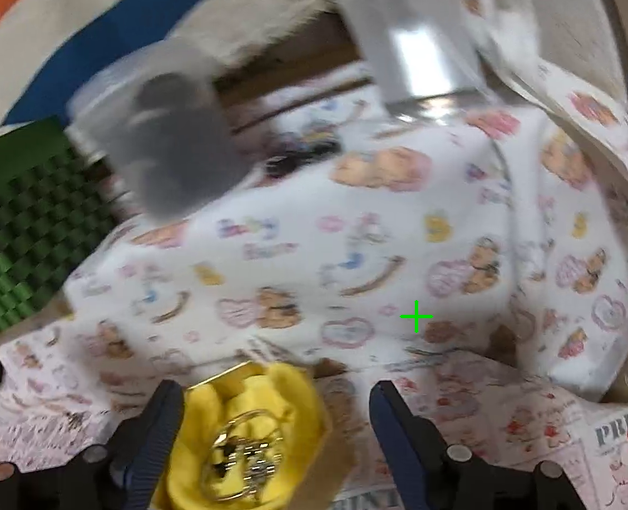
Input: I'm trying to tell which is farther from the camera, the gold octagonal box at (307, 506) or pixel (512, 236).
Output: pixel (512, 236)
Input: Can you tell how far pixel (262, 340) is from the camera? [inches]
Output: 8.6in
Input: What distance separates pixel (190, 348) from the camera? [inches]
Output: 8.8in
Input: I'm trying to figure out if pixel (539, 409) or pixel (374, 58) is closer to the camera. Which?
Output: pixel (539, 409)
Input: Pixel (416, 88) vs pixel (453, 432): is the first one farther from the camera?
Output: yes
